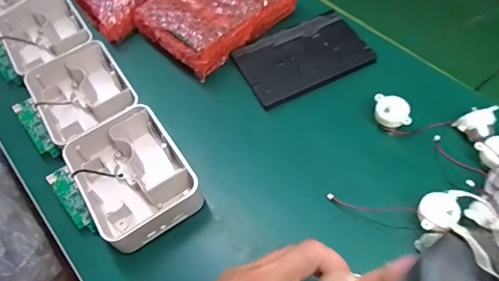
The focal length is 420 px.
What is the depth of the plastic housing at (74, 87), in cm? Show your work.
Edge pixels: (39, 112), (118, 66)
Physical span ≈ 10.8 cm
Span in pixels = √((118 - 39)² + (112 - 66)²) = 91 px
Depth = focal length · physical span / span in pixels = 420 · 10.8 / 91 = 49.8 cm
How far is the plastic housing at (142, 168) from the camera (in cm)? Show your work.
Edge pixels: (102, 124), (163, 232)
Physical span ≈ 12.6 cm
Span in pixels = √((163 - 102)² + (232 - 124)²) = 124 px
Depth = focal length · physical span / span in pixels = 420 · 12.6 / 124 = 42.7 cm
